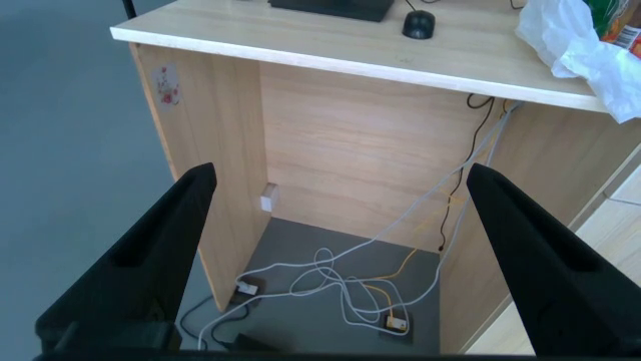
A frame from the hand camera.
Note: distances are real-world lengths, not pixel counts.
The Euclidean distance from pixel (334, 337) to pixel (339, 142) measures 635 millimetres.
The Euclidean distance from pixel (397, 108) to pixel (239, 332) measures 864 millimetres.
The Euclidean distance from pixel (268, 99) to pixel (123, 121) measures 1280 millimetres.
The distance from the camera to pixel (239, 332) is 1075 millimetres.
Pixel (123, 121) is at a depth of 1850 millimetres.
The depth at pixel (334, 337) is 1074 millimetres.
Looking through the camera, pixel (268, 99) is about 1012 millimetres away.
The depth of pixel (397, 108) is 943 millimetres.
